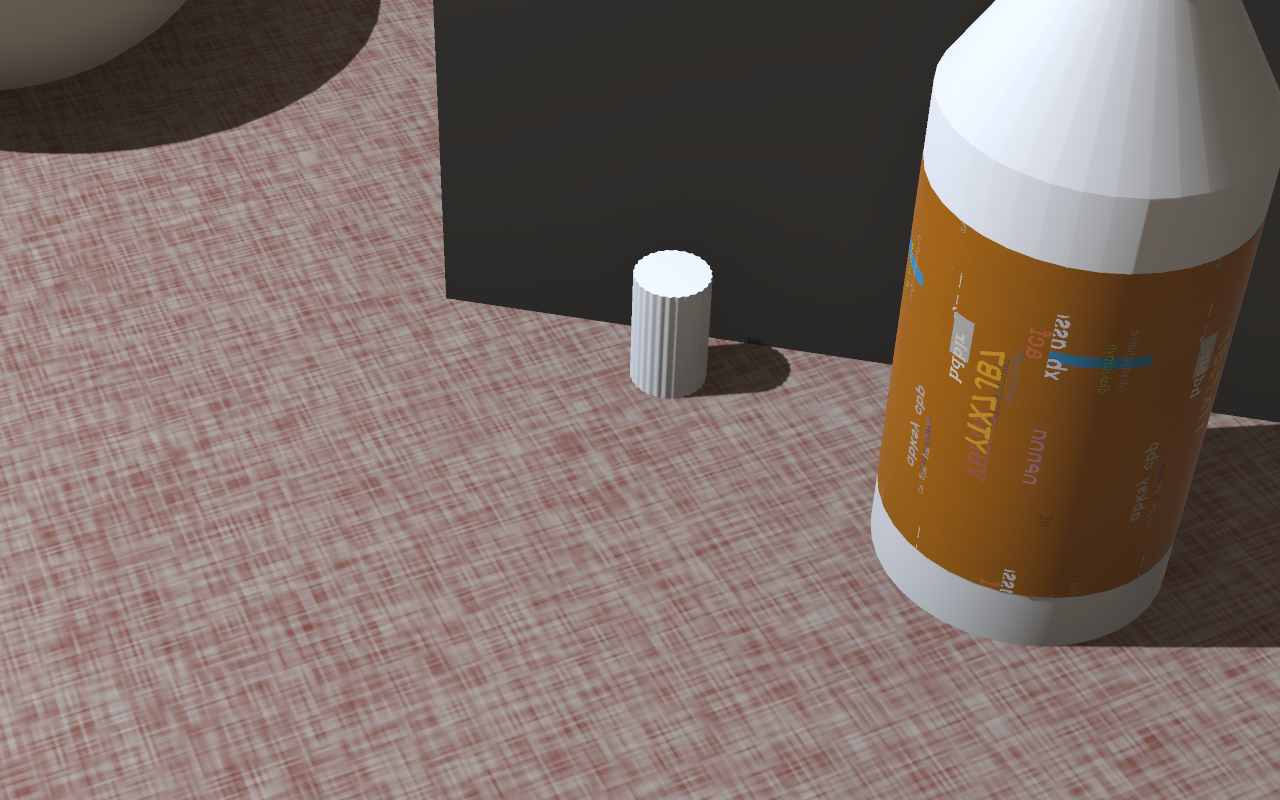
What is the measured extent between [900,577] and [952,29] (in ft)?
0.40

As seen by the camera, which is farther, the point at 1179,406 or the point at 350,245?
the point at 350,245

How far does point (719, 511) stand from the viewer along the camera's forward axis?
457 mm

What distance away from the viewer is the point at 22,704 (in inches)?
16.05

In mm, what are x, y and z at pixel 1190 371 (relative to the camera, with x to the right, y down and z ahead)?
(106, -5, 385)

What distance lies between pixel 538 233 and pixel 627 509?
0.08 metres

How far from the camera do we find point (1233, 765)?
1.327ft

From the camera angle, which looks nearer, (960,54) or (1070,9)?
(1070,9)

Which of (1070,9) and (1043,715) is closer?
(1070,9)

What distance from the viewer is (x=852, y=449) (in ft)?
1.56

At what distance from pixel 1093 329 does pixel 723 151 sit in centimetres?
12.5

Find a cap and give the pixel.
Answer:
[670, 323]

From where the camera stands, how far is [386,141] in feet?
1.86

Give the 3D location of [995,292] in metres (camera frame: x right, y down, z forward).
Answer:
(0.067, -0.020, 0.375)

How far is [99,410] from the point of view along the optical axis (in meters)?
0.48

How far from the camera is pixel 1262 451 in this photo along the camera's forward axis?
1.568 feet

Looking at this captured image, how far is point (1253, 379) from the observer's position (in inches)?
18.88

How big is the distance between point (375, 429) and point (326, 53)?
0.17m
